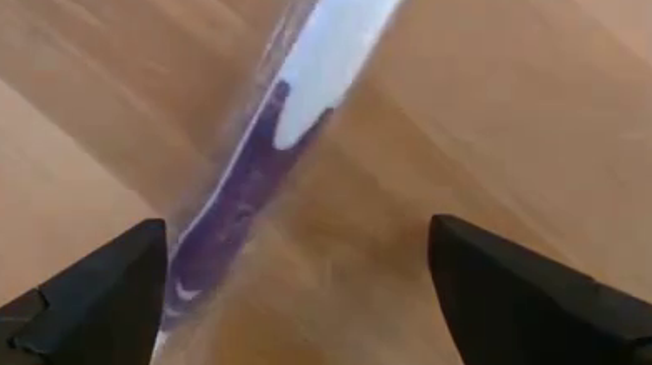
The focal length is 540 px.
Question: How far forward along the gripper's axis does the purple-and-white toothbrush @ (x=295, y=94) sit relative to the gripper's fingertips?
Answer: 1.1cm.

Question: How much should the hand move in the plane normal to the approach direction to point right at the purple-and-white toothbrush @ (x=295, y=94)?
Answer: Left 0.2cm; up 2.6cm.

